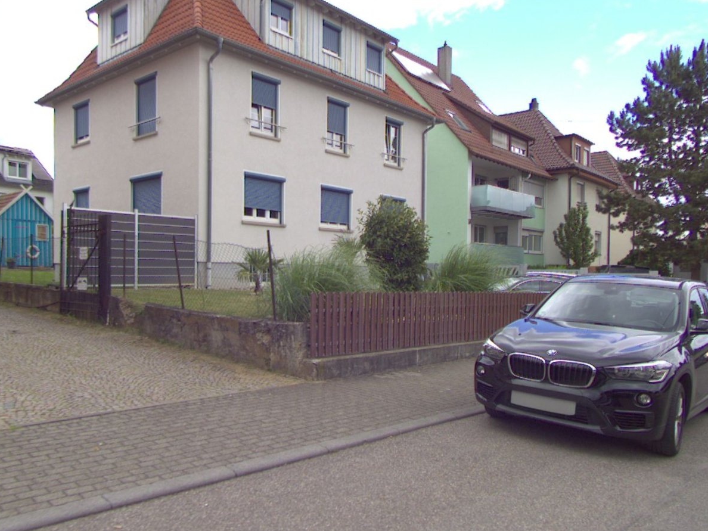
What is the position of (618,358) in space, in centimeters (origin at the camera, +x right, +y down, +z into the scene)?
(230, 79, 558)

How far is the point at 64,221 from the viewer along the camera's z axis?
11903 millimetres

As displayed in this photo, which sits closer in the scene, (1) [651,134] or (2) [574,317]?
(2) [574,317]

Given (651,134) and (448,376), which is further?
(651,134)

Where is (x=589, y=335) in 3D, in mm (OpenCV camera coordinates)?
(2231, 653, 6050)

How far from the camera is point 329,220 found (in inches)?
789

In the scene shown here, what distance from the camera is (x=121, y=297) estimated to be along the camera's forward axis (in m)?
10.7

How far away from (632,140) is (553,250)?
942 centimetres

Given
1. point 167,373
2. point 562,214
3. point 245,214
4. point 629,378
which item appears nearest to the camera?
point 629,378

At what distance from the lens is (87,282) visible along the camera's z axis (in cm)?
1121

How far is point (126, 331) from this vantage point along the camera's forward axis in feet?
33.9

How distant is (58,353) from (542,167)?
109 feet

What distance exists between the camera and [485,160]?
33.2 metres

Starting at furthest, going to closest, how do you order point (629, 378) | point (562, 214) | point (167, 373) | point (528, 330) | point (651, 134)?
1. point (562, 214)
2. point (651, 134)
3. point (167, 373)
4. point (528, 330)
5. point (629, 378)

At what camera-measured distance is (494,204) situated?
99.5 feet

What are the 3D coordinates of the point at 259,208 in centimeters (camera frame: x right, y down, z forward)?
(-320, -184, 1974)

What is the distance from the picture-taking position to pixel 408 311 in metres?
9.49

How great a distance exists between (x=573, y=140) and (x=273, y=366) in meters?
36.5

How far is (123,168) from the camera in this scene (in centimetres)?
1777

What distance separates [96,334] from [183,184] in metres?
6.72

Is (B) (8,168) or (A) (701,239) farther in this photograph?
(B) (8,168)

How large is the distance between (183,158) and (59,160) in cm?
763

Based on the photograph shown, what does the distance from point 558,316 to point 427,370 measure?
258 cm
